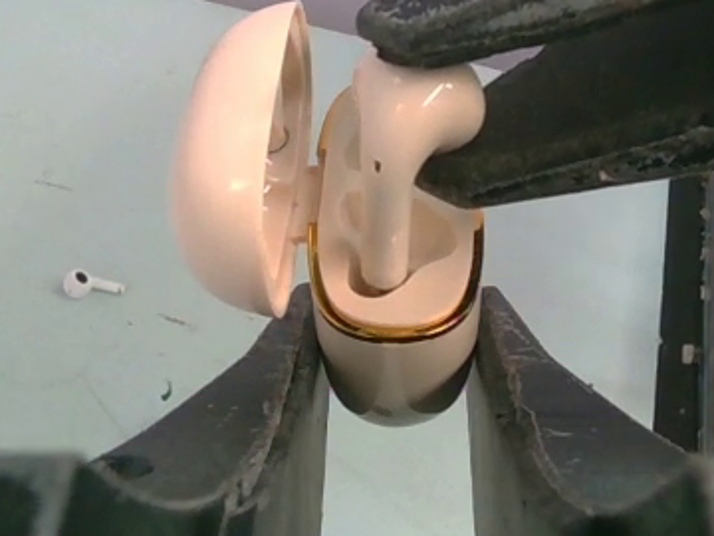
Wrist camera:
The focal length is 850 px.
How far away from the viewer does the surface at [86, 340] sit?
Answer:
approximately 47.6 cm
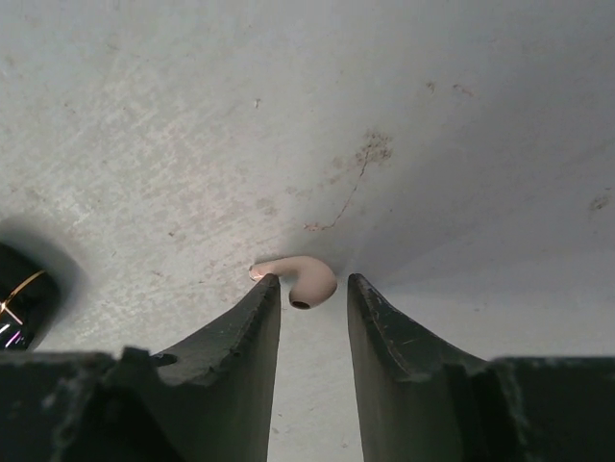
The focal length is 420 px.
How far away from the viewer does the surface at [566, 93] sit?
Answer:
approximately 11.2 cm
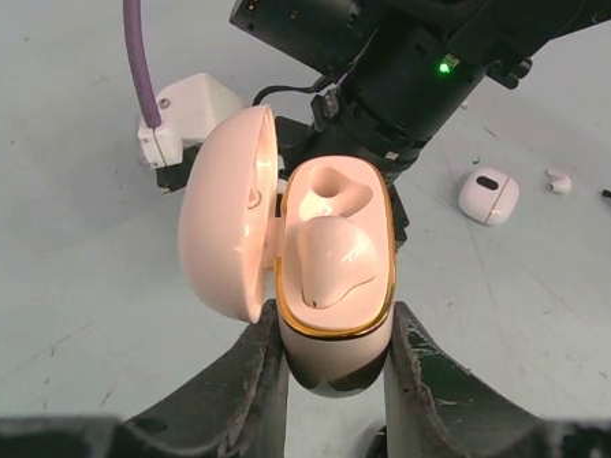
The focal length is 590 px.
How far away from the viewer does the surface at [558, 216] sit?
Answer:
approximately 49.4 cm
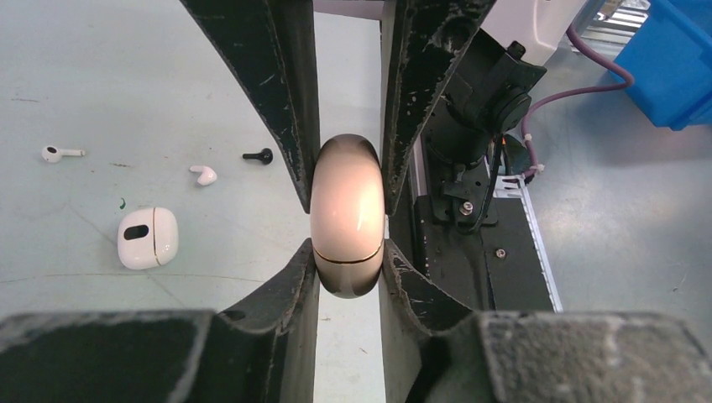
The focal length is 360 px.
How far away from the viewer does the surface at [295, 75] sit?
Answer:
approximately 9.3 cm
